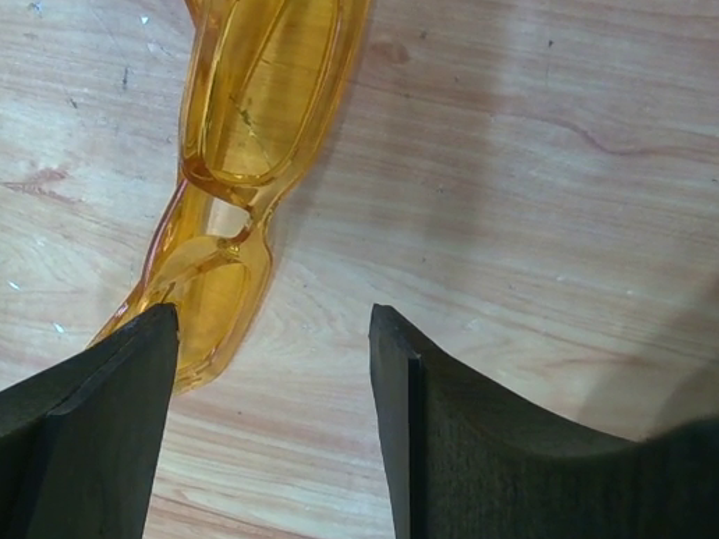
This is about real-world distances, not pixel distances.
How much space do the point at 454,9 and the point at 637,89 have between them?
4.7 cm

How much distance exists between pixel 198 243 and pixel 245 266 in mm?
15

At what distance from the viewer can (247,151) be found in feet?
0.524

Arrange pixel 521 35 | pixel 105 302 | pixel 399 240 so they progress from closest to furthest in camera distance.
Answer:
1. pixel 521 35
2. pixel 399 240
3. pixel 105 302

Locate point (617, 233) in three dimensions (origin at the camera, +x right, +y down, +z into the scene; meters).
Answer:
(0.068, -0.010, 0.166)

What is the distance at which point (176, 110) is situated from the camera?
0.158m

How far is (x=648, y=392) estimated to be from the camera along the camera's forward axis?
193 millimetres

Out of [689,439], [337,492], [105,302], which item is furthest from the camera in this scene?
[337,492]

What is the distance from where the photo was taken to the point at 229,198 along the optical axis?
162mm

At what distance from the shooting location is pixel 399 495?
11.1 cm

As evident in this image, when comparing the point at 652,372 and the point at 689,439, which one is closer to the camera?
the point at 689,439

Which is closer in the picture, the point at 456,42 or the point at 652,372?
the point at 456,42

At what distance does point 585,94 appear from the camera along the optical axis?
0.148 m

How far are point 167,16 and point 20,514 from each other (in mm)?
124

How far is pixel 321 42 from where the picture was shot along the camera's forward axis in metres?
0.145

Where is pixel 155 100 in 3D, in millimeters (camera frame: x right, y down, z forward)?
(-56, -46, 158)

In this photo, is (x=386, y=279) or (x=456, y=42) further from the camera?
(x=386, y=279)

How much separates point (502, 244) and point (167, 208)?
0.319 feet

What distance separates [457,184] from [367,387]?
0.077m

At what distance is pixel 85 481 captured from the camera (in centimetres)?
8.2

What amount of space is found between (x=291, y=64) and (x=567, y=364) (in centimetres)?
12.1

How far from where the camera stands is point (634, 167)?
0.515 ft

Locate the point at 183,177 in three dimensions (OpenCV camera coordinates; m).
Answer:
(-0.050, -0.026, 0.164)
